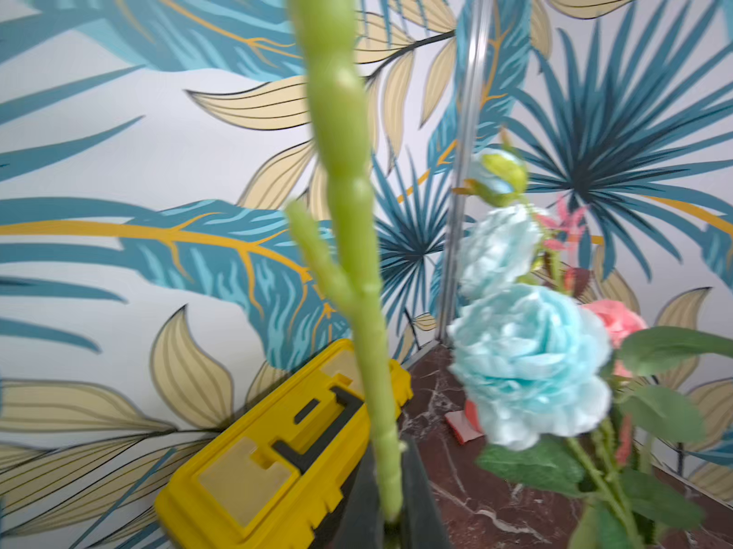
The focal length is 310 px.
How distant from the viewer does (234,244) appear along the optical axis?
44.3 centimetres

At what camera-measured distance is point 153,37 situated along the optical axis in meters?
0.327

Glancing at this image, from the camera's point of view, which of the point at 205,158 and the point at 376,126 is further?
the point at 376,126

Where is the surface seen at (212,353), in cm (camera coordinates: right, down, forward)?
(-22.1, 10.8, 46.6)

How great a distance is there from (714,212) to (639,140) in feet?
0.520

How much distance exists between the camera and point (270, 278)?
49.7 cm

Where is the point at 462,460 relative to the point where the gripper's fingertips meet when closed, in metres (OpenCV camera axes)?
(0.180, 0.288, 0.489)

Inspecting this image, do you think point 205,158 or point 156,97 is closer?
point 156,97

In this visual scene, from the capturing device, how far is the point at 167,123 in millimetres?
355

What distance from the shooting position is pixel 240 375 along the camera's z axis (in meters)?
0.508

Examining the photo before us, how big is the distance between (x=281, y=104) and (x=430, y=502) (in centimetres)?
47.1

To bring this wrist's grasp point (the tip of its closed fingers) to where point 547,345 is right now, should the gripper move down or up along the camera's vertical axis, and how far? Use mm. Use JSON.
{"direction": "up", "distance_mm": 20}

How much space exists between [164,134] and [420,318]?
68.1cm

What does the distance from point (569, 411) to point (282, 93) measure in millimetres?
465

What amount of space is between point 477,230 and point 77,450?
1.637ft

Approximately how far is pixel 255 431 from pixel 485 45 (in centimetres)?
80.4

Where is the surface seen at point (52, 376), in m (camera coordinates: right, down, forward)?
(-0.327, 0.100, 0.350)

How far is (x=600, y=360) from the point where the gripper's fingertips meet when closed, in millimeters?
98

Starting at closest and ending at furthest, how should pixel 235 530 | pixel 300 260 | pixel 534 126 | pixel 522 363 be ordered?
pixel 522 363 < pixel 235 530 < pixel 300 260 < pixel 534 126

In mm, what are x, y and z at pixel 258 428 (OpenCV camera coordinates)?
(-148, 201, 443)

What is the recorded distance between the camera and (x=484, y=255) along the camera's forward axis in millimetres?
162

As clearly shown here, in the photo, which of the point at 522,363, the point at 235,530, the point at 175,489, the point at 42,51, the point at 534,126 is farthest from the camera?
the point at 534,126

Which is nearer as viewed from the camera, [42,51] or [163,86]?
[42,51]

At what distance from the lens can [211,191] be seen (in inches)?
15.94

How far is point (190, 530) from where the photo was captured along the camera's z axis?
35.4 cm

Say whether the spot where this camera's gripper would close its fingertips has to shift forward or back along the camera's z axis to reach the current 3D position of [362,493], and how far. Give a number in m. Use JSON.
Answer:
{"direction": "back", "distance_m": 0.025}

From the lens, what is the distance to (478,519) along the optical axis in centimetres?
49.7
